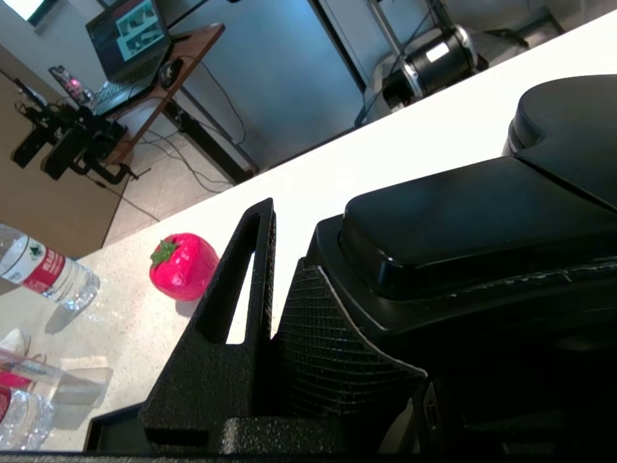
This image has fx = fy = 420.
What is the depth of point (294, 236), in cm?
45.5
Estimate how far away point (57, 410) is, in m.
0.53
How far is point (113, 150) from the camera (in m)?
1.14
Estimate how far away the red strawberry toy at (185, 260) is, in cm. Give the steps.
Real span ≈ 7.4 cm
Opposite edges: (165, 294), (200, 236)
Span in pixels = √((200 - 165)² + (294 - 236)²) = 68 px
Depth = focal length · real span / span in pixels = 420 · 7.4 / 68 = 45.7 cm
